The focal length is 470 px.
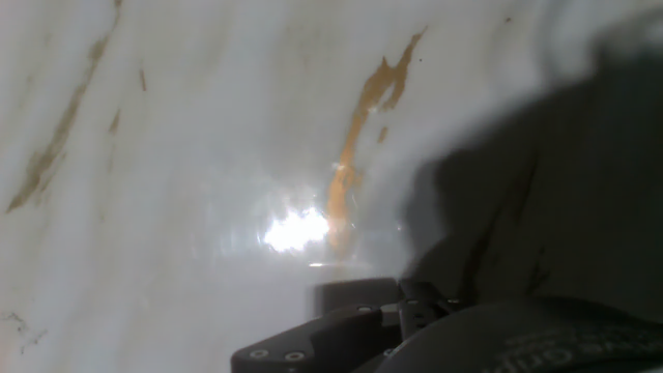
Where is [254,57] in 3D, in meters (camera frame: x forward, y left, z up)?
(0.227, 0.041, 0.063)

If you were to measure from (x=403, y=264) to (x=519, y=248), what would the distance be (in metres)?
0.054

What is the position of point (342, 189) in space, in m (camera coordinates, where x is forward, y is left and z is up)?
(0.222, -0.002, 0.000)

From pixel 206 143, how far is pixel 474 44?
13.6cm

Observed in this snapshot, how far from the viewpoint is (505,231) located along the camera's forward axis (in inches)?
8.56

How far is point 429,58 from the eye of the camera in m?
0.223

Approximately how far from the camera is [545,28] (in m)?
0.222

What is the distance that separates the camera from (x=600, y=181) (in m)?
0.217

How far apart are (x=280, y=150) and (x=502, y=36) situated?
0.389 ft

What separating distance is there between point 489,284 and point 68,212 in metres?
0.202

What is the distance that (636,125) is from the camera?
0.714ft

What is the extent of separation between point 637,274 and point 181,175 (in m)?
0.216

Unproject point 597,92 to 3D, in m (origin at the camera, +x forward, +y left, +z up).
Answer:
(0.219, -0.121, 0.045)

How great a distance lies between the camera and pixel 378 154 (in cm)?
22.2

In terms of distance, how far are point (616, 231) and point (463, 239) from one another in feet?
0.228

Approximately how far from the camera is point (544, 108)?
0.721ft

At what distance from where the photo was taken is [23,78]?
231mm

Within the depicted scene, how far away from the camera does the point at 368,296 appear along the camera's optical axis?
0.219 meters
